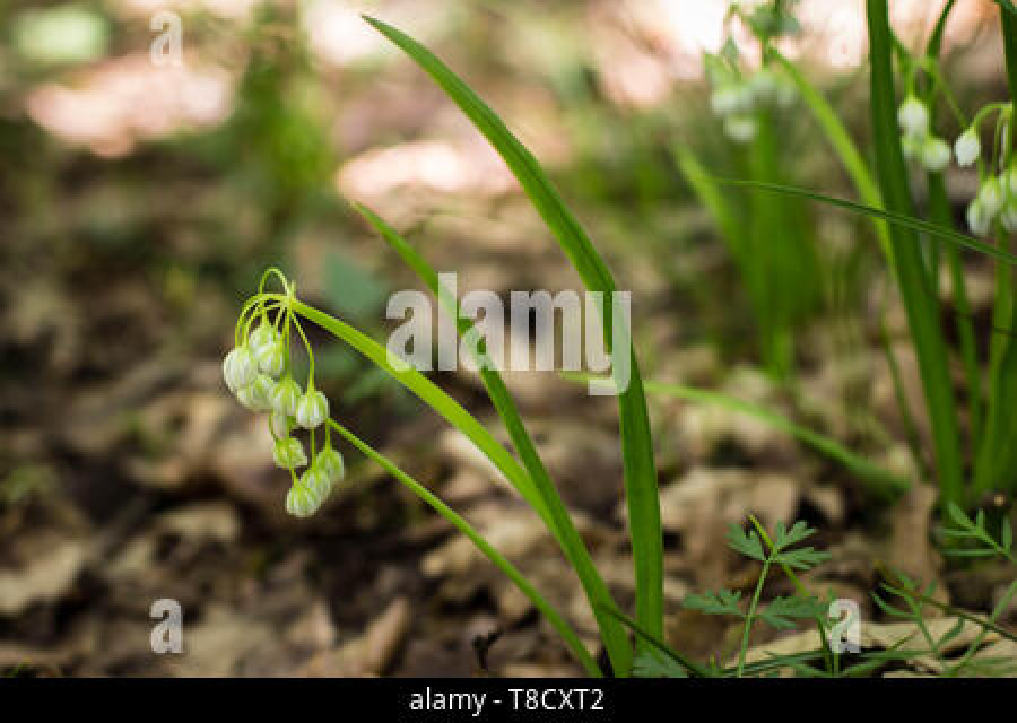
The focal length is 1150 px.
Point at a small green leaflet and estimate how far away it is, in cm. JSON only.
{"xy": [792, 611], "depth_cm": 29.2}
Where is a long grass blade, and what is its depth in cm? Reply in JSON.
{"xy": [593, 281], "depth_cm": 30.0}
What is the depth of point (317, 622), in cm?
42.3
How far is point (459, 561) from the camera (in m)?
0.438
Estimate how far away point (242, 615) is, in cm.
44.5
